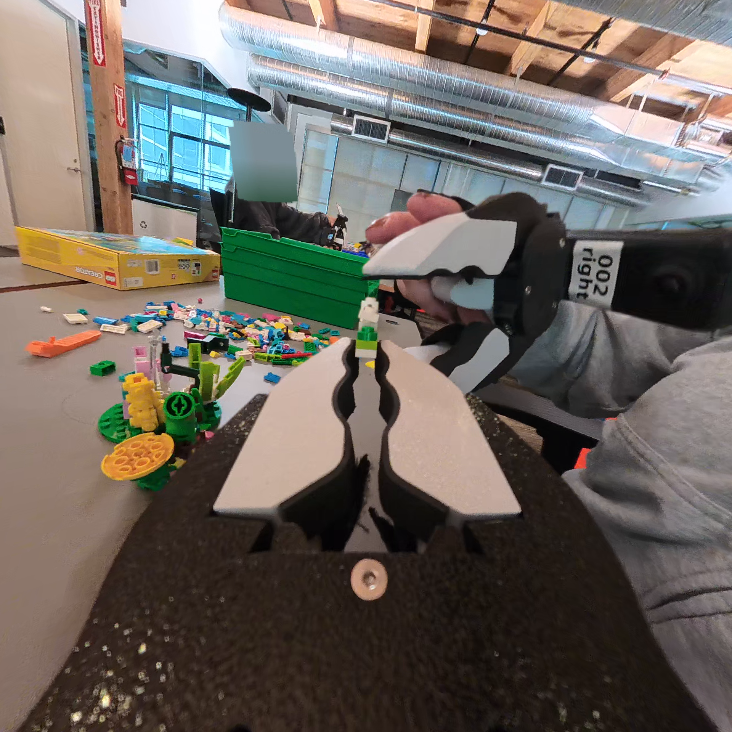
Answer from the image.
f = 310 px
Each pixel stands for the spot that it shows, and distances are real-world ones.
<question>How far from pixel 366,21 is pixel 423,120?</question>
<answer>130.0 cm</answer>
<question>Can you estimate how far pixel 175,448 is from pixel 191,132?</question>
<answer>666.4 cm</answer>
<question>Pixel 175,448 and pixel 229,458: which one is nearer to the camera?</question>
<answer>pixel 229,458</answer>
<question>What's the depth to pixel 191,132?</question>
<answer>494.4 cm</answer>
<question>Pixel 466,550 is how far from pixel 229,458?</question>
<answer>5.6 cm</answer>
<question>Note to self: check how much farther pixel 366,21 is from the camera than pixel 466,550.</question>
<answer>381.6 cm</answer>
